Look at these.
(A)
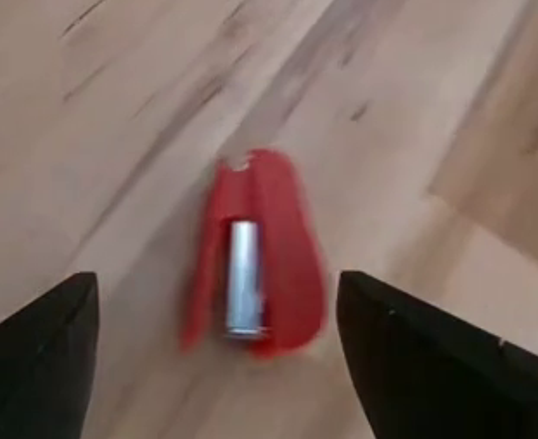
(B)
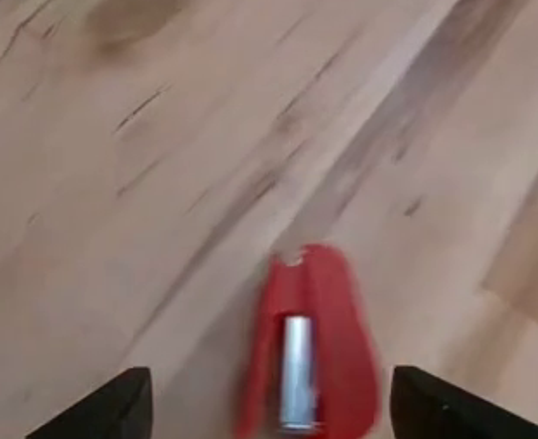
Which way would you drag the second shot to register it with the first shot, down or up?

Up.

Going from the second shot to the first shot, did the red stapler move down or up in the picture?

Up.

